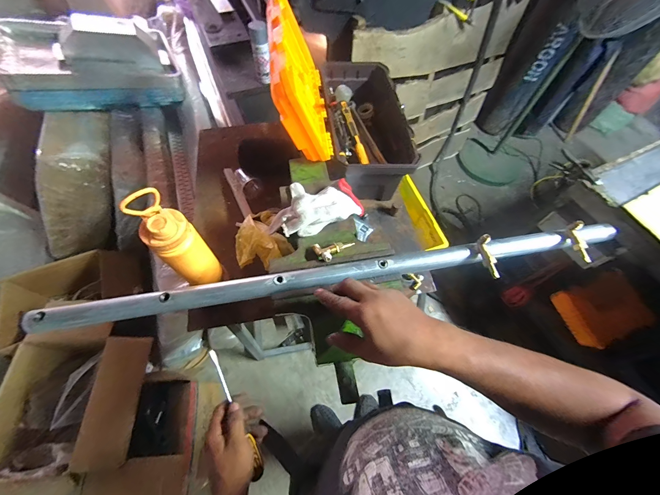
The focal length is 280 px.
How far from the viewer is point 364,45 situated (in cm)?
108.8

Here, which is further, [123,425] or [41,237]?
[41,237]

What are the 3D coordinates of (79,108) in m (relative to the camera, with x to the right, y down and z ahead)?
(-0.977, -0.544, 1.098)

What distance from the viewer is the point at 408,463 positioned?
0.900 feet

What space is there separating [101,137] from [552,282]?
79.78 inches

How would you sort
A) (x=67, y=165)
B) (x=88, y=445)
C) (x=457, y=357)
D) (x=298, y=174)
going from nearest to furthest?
(x=457, y=357), (x=298, y=174), (x=88, y=445), (x=67, y=165)

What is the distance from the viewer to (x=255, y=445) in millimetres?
416

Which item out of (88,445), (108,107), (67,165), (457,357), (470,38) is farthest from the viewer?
(470,38)

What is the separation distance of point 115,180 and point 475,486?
1.264m

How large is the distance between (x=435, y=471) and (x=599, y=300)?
1455 millimetres

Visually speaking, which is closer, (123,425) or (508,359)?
(508,359)

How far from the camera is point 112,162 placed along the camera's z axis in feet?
3.447

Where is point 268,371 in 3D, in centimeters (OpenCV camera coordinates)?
(-25.6, 51.8, 117.0)

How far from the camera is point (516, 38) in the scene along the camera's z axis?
5.578 feet

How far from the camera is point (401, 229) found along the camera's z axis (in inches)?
29.74

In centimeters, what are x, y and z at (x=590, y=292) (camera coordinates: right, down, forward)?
(114.2, 19.5, 123.0)

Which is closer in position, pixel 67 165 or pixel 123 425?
pixel 123 425

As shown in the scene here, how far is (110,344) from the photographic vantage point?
899 mm

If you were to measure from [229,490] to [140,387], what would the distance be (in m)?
0.766

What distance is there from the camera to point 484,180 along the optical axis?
6.263ft

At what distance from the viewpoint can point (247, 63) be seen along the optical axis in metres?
1.160

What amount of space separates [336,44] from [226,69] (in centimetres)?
46.1

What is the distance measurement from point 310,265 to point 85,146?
44.06 inches
